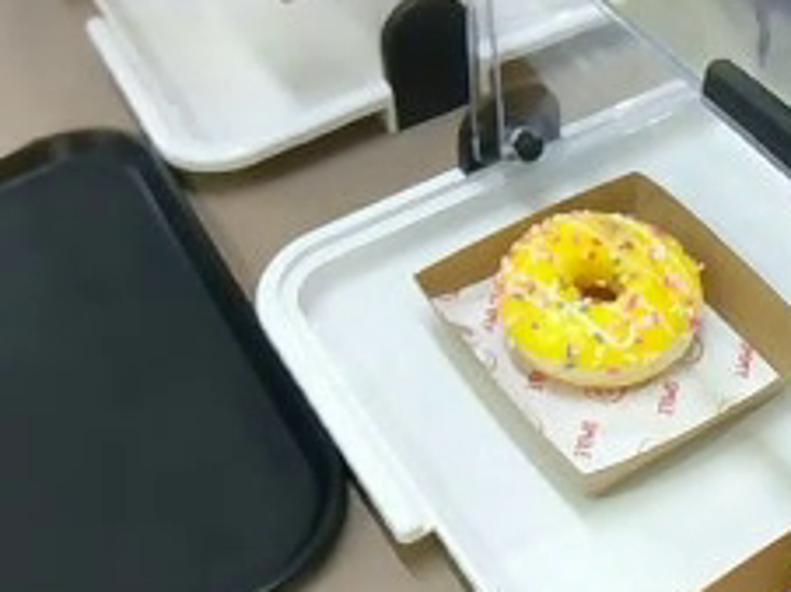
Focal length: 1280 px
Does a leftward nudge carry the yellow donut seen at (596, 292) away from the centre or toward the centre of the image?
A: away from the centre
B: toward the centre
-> B
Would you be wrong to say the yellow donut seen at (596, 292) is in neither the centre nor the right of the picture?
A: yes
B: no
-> A
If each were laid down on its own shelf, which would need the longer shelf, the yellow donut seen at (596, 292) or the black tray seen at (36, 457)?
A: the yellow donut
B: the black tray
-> B
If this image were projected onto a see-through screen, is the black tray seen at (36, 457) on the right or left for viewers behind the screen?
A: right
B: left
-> A
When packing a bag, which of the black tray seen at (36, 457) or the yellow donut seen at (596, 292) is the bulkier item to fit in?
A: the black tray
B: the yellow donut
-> A
